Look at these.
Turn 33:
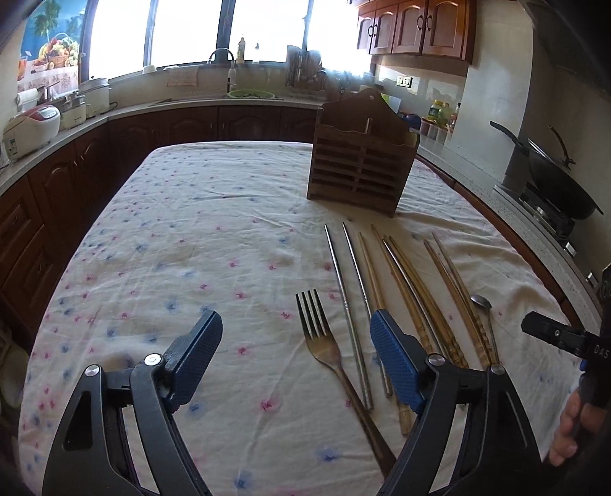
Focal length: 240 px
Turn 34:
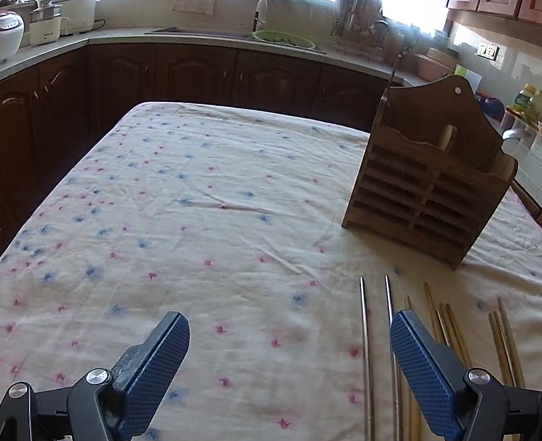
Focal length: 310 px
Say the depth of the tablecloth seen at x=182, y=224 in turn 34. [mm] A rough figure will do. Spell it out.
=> Two hundred eighty-one millimetres.
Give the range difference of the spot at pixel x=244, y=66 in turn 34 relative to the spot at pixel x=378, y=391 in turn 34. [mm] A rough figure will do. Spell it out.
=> Nine hundred ninety-five millimetres.
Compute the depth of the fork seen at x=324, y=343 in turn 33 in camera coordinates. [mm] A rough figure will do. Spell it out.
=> One hundred seventy-five millimetres.
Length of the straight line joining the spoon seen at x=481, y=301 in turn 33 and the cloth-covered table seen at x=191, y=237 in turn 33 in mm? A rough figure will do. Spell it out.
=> Three hundred fifty-four millimetres.
